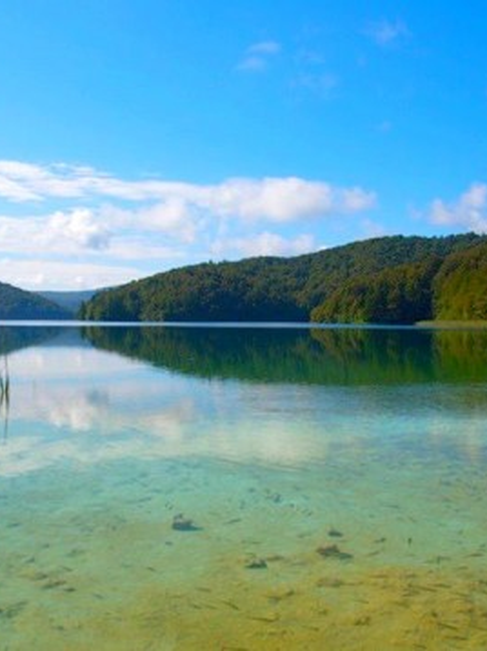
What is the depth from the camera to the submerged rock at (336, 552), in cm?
628.9
